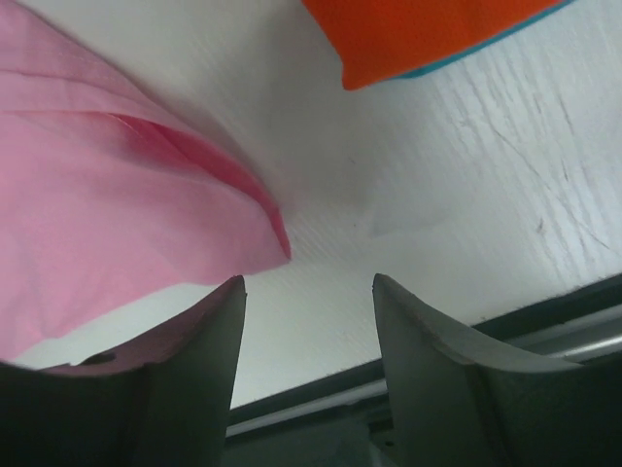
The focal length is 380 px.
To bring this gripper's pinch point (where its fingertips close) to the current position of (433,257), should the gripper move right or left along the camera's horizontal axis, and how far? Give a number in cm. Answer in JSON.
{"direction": "right", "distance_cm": 5.7}

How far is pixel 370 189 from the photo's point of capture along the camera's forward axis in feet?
0.540

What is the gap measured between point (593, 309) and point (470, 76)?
0.128 meters

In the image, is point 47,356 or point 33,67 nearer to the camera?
point 33,67

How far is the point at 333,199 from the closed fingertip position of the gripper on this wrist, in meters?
0.039

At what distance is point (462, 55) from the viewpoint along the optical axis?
5.24 inches

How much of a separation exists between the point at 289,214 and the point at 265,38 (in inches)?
2.88

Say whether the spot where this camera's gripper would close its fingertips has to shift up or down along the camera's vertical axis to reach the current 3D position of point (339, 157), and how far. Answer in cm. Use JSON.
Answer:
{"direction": "up", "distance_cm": 4.9}

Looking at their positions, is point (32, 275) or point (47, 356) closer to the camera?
point (32, 275)

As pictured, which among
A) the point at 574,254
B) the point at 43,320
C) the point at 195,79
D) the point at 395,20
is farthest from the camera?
the point at 43,320

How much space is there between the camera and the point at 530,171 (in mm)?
154

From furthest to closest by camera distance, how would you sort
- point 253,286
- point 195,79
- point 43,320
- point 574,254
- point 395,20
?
point 43,320 > point 253,286 > point 574,254 > point 195,79 > point 395,20

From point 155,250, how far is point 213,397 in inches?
4.89

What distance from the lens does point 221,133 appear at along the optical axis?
0.158 meters

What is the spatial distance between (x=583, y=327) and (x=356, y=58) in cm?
17.1

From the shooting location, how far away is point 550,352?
191 millimetres

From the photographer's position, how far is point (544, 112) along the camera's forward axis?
0.466ft

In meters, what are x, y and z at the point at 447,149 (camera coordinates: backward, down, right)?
(-0.152, -0.034, 0.053)

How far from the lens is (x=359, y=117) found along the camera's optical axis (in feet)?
0.489

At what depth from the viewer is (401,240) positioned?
0.177 metres

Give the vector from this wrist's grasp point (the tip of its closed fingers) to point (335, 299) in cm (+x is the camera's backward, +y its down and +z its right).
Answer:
(-5.2, 1.7, 1.2)

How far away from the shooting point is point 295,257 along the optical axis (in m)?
0.190

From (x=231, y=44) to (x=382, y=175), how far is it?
7.7 centimetres

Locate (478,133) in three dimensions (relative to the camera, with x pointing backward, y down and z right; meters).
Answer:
(-0.148, -0.039, 0.063)

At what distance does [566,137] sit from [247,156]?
0.416ft

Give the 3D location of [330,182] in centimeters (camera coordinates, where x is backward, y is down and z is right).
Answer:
(-16.5, -2.2, 0.7)
